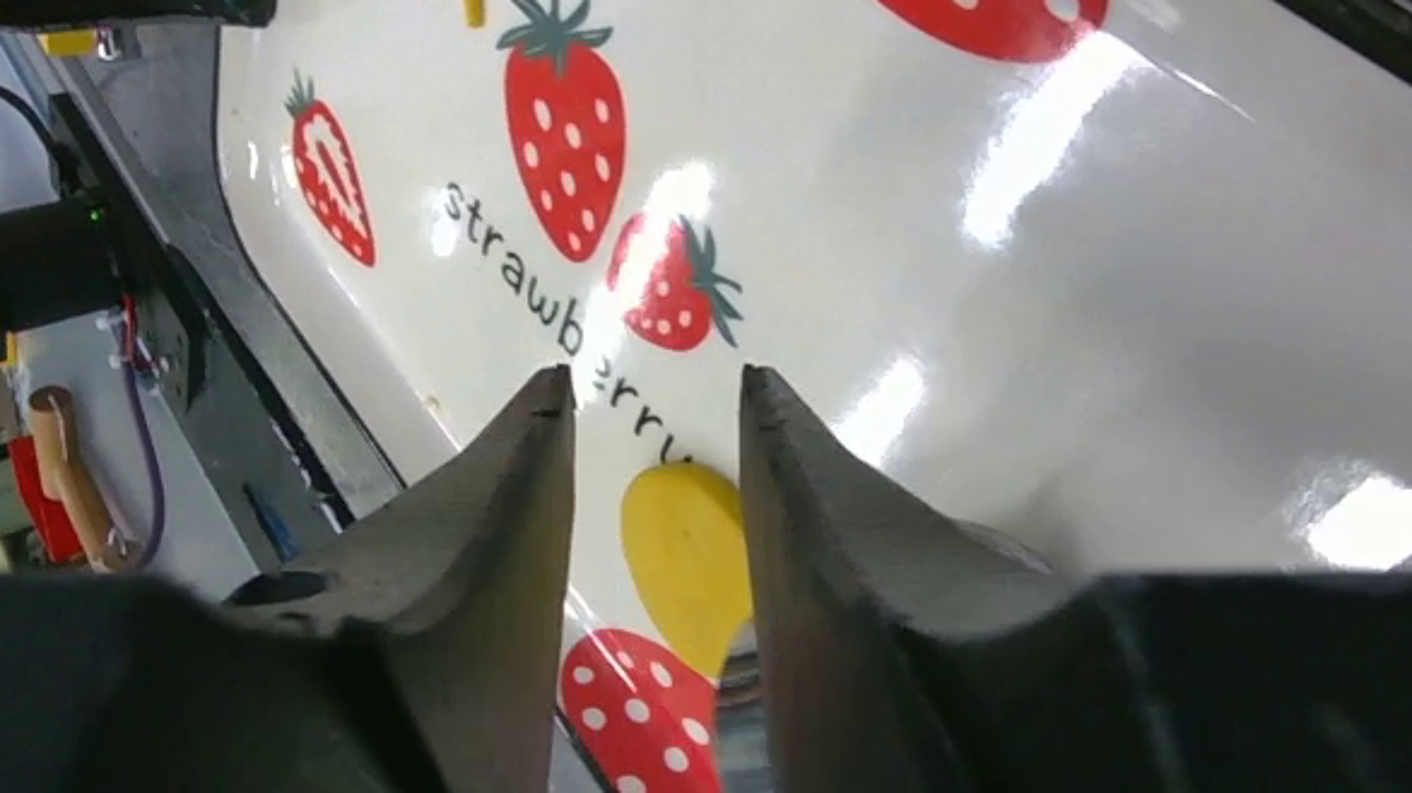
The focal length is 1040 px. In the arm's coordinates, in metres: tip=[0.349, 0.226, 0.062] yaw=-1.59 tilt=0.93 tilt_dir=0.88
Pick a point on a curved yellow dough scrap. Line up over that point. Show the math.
Curved yellow dough scrap: at (683, 504)
Where the gripper would land: (894, 283)
Error right in the image: about -0.050 m
Error up in the image: about -0.068 m
Image right, in the arm's axes = (cos(yaw), sin(yaw)) = (cos(-1.59), sin(-1.59)) = (-0.019, -1.000)
Image up, in the arm's axes = (-sin(yaw), cos(yaw)) = (1.000, -0.019)
Move = error right * image right + error up * image up = -0.050 * (-0.019, -1.000) + (-0.068) * (1.000, -0.019) = (-0.067, 0.051) m
Target = tip + move = (0.349, 0.226) + (-0.067, 0.051) = (0.282, 0.277) m
Length of the move = sqrt((-0.067)^2 + 0.051^2) = 0.084 m
Lined up before moving (within 0.02 m)? 0.084 >= 0.02, so no
